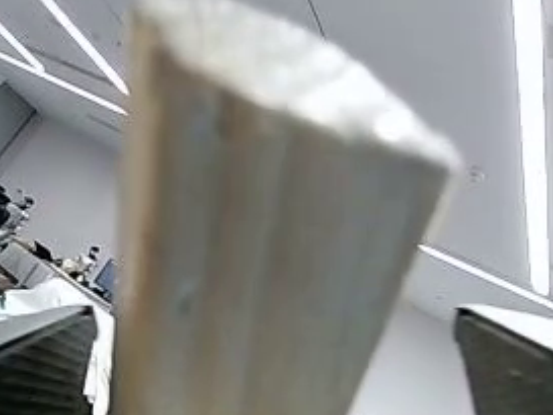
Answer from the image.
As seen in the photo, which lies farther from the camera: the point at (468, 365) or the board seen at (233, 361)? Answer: point at (468, 365)
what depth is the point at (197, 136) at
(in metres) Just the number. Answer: 0.053
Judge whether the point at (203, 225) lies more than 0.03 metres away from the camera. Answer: yes
